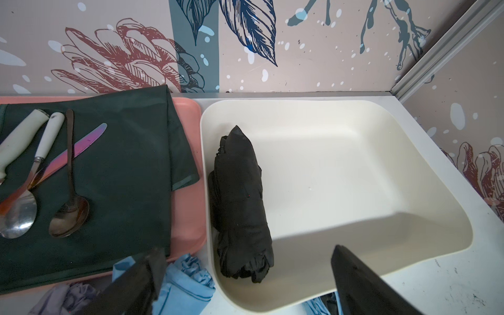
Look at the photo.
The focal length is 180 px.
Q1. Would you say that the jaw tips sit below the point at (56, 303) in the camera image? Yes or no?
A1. No.

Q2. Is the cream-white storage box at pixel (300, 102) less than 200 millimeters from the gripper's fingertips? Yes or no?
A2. No.

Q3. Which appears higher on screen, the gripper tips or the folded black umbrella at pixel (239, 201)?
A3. The folded black umbrella at pixel (239, 201).

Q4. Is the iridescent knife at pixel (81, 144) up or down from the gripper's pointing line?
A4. down

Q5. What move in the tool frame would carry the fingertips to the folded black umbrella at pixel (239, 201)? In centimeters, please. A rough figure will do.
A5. left: 1, down: 6 and forward: 10

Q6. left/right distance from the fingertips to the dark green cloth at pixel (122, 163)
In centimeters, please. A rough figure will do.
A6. left: 19

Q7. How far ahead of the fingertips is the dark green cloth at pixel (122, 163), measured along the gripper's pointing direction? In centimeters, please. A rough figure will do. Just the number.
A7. 17

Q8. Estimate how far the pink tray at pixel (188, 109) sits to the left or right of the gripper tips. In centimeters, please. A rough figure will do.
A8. left: 12

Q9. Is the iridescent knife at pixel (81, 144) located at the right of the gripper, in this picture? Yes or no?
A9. No.

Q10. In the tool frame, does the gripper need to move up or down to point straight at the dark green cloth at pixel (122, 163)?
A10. down

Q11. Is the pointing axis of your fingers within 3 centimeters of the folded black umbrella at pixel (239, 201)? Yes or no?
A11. No.

